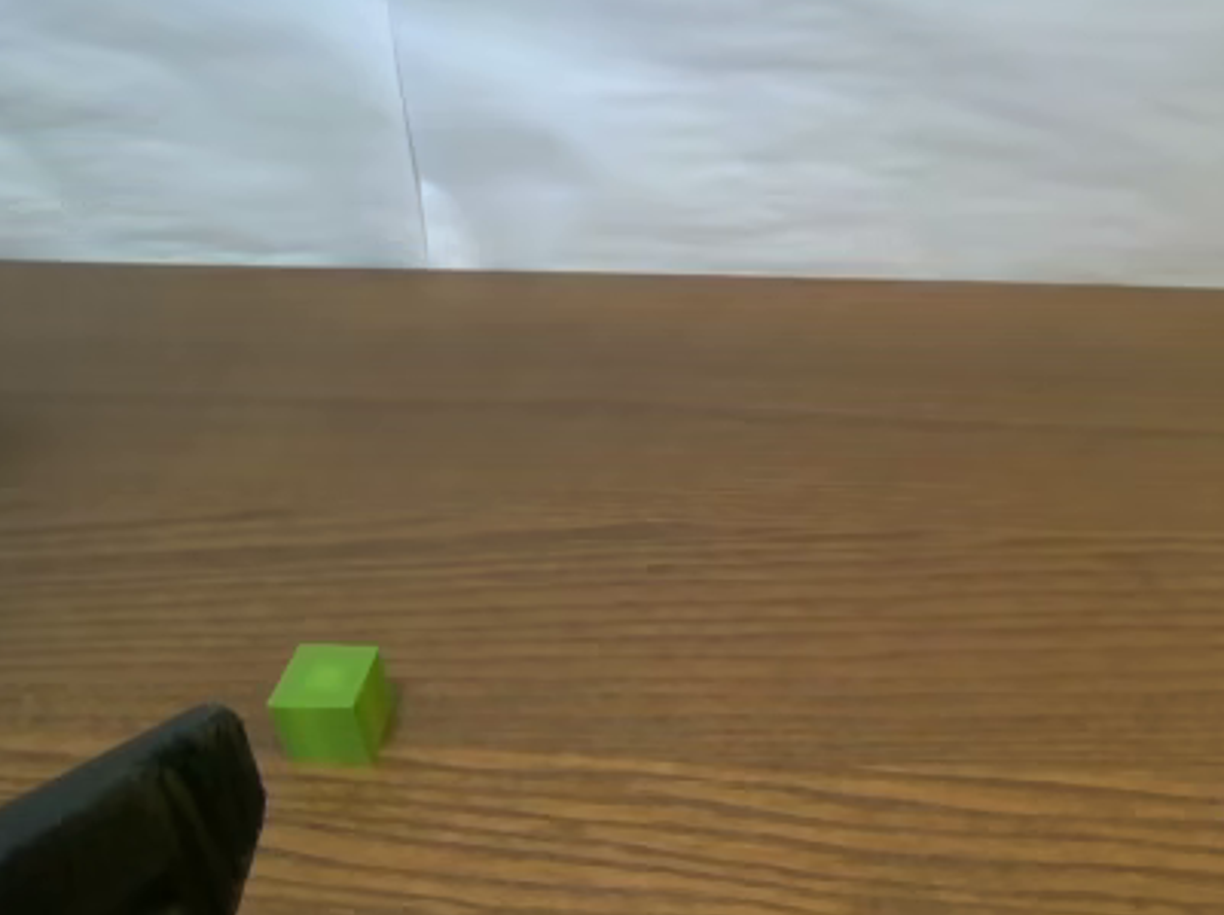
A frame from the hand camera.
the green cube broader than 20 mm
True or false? true
